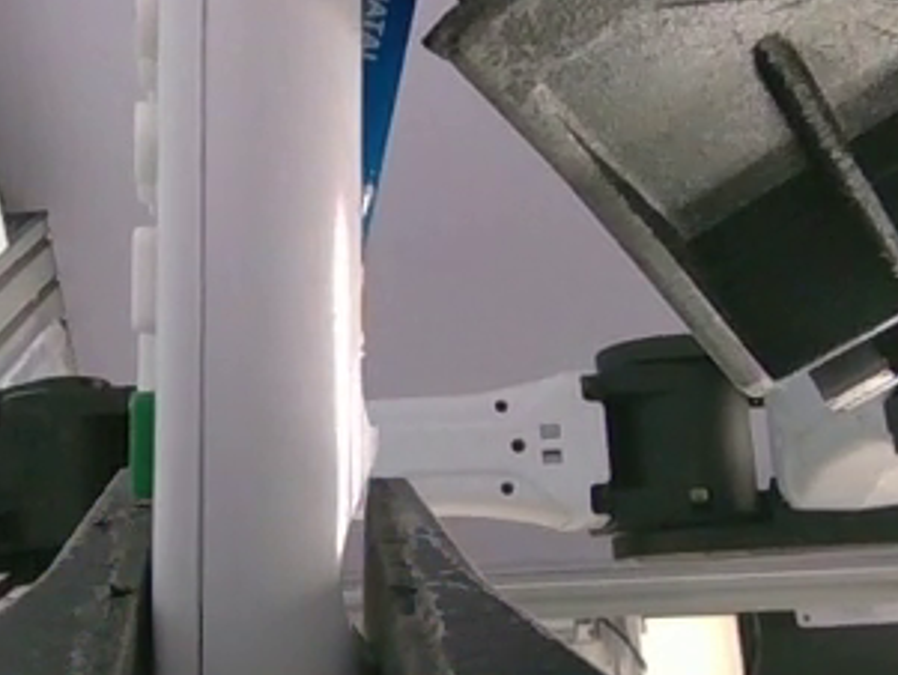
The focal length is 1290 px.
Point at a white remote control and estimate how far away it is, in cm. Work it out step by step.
Location: (240, 210)
Edge pixels: (159, 331), (359, 331)
Apparent span = 359 - 159 = 200 px
Real span ≈ 1.7 cm
Depth = focal length * real span / apparent span = 1290 * 1.7 / 200 = 11.0 cm
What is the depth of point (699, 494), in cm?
52.1
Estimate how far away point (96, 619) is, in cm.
9.7
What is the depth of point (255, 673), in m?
0.102
